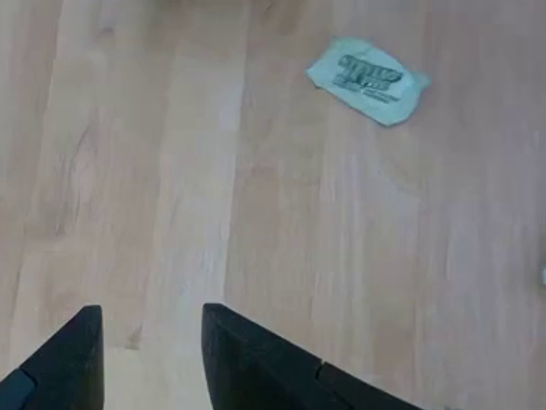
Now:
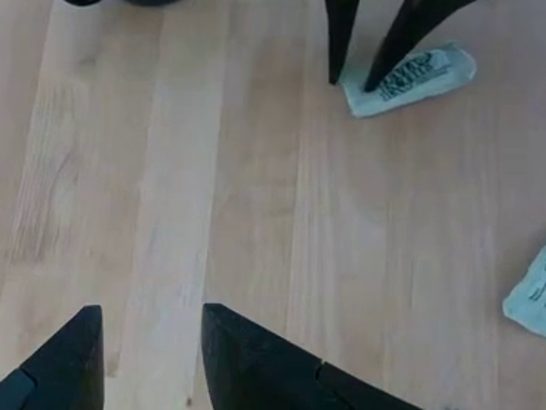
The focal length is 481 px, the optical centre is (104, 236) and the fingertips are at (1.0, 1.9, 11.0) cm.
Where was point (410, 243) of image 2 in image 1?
[444, 212]
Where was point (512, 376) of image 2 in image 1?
out of view
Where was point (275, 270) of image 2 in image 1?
[301, 240]
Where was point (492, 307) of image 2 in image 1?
[532, 276]
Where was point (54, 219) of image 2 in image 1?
[74, 193]
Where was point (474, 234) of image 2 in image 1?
[513, 202]
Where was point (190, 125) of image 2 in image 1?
[212, 95]
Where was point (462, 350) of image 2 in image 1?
[499, 321]
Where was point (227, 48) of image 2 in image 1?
[250, 18]
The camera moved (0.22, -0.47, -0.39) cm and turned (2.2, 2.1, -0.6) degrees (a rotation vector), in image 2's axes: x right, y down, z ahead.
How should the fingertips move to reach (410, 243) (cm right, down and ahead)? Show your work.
Same point in image 1: (444, 212)
Lens distortion: small
Without the rotation = (444, 212) rotated by (-2.2, -2.1, 0.6) degrees = (418, 234)
Shift in y = 234 − 243 = -9 px, too small to triangulate
Depth ≈ 24.7 cm
Right of the camera ≈ 15.9 cm
Down from the camera ≈ 0.4 cm
Offset = (right, down, depth) − fingertips = (15.9, 0.4, 24.7) − (1.0, 1.9, 11.0) = (14.9, -1.5, 13.7) cm
Between the fingers? no
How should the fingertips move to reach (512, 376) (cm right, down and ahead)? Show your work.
Same point in image 1: out of view, so can't triangulate
Depth ≈ 21.9 cm
Right of the camera ≈ 18.9 cm
Down from the camera ≈ 6.5 cm
Offset = (right, down, depth) − fingertips = (18.9, 6.5, 21.9) − (1.0, 1.9, 11.0) = (17.9, 4.6, 10.9) cm
Between the fingers? no
